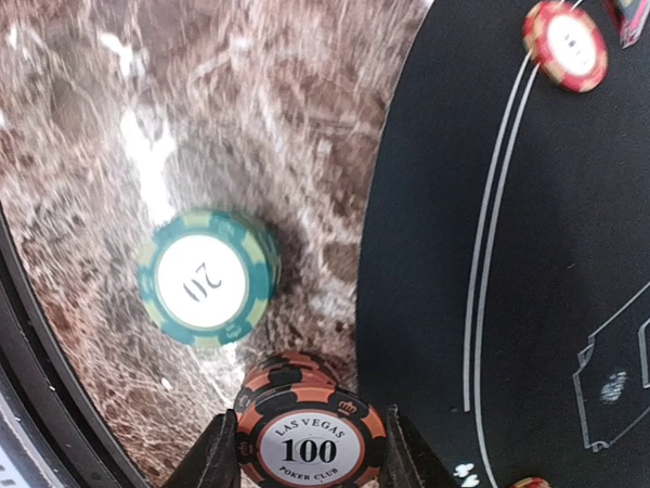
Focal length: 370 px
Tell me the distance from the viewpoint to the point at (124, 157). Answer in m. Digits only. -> 0.124
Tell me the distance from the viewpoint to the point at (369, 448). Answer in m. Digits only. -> 0.080
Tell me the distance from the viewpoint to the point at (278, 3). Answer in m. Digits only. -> 0.121
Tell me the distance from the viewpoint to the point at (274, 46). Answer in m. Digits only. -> 0.123
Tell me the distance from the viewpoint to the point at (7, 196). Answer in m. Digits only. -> 0.121
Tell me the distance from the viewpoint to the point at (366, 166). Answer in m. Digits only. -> 0.130
